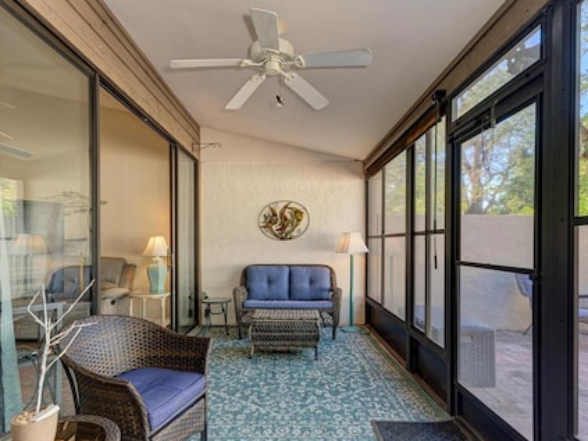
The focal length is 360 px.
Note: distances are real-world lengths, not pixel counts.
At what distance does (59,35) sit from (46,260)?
4.13 ft

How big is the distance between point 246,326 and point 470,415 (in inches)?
123

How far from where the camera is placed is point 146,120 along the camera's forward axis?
3.43m

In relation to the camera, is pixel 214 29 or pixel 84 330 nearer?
pixel 84 330

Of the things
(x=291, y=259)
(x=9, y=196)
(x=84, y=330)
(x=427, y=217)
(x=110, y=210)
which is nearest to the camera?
(x=9, y=196)

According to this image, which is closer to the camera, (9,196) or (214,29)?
(9,196)

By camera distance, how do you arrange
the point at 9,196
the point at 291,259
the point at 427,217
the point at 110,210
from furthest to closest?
the point at 291,259 > the point at 110,210 > the point at 427,217 > the point at 9,196

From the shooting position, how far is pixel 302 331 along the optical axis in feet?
12.5

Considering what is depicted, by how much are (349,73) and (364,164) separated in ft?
9.21

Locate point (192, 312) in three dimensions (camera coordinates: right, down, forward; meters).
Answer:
(-1.48, 1.35, 5.13)

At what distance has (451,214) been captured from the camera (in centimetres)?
270

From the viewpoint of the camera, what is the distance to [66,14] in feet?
6.90

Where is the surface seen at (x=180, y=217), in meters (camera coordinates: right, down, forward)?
(-1.48, -0.02, 4.62)

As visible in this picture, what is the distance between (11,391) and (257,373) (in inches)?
84.4

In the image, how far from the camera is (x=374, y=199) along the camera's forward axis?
5.31m

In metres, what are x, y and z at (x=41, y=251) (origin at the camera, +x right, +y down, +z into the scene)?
(-1.38, 0.17, 1.92)

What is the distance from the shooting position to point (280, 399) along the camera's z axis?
281 centimetres

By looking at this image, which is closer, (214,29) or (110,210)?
(214,29)

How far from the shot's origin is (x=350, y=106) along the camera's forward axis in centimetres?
361

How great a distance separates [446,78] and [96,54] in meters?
2.53

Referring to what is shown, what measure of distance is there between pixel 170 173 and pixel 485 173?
3445 millimetres

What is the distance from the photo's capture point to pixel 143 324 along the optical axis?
89.9 inches

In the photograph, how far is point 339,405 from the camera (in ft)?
8.94
